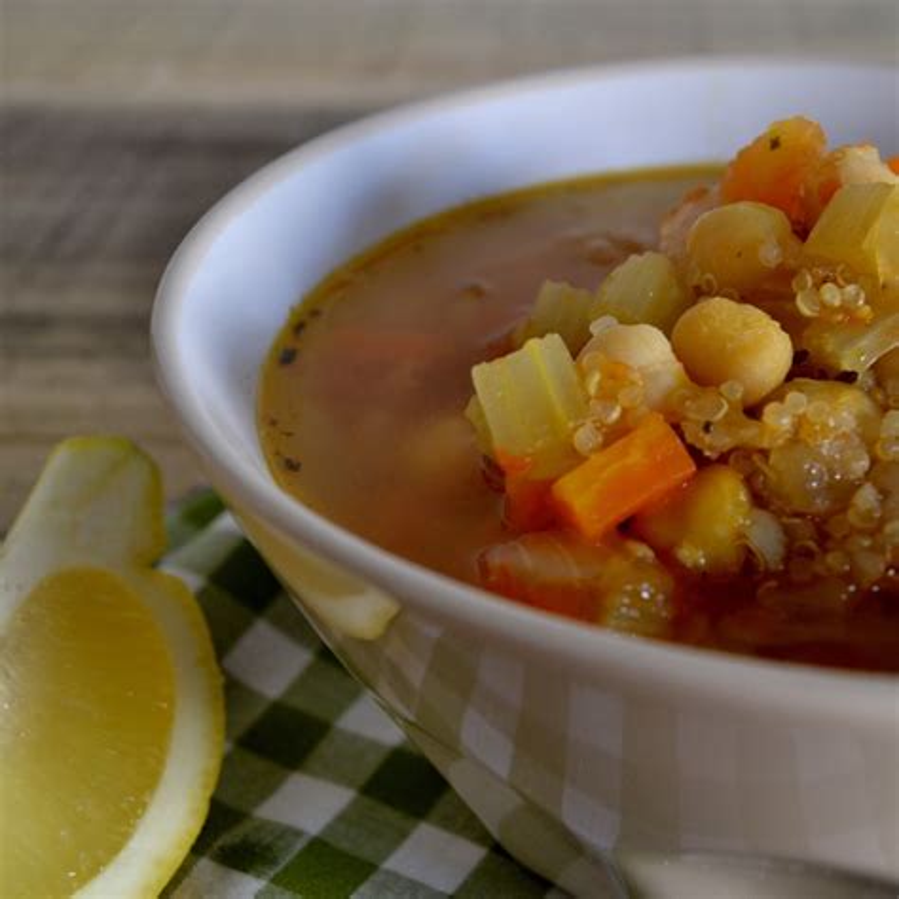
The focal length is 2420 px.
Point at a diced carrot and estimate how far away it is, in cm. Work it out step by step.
Position in the image: (623, 478)
Endpoints: (560, 518), (679, 440)
Size in the image = √((679 − 560)² + (518 − 440)²) = 142 px
True size ≈ 1.3 cm
Depth = focal length × true size / size in the image = 2420 × 1.3 / 142 = 22.2 cm
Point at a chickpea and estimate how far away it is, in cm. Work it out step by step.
Position in the image: (733, 346)
Endpoints: (678, 323), (788, 370)
Size in the image = √((788 − 678)² + (370 − 323)²) = 120 px
True size ≈ 1.1 cm
Depth = focal length × true size / size in the image = 2420 × 1.1 / 120 = 22.2 cm
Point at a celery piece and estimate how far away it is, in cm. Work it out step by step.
Position in the image: (532, 406)
Endpoints: (526, 344), (539, 478)
Size in the image = √((539 − 526)² + (478 − 344)²) = 135 px
True size ≈ 1.3 cm
Depth = focal length × true size / size in the image = 2420 × 1.3 / 135 = 23.3 cm
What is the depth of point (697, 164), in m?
0.317
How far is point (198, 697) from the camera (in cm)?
26.0
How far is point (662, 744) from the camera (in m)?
0.197
